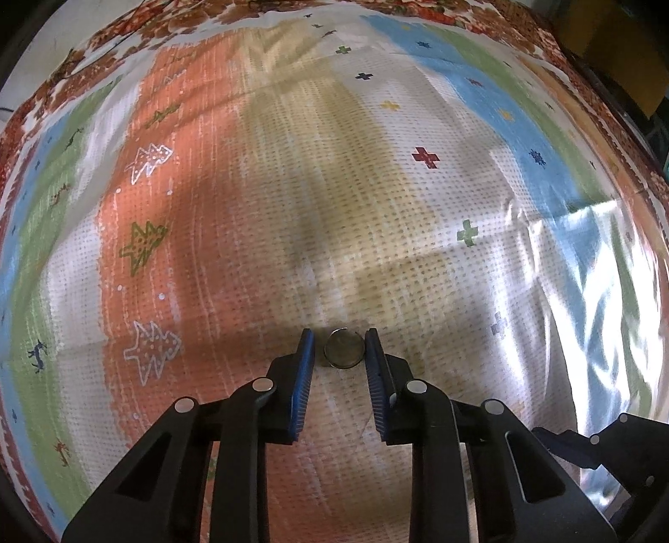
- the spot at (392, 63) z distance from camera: 192 millimeters
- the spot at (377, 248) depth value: 129 millimeters
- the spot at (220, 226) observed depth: 131 millimeters
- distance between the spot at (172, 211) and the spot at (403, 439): 164 millimeters
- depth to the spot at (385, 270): 126 millimeters
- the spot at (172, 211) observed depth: 134 millimeters
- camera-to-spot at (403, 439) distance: 62 millimeters
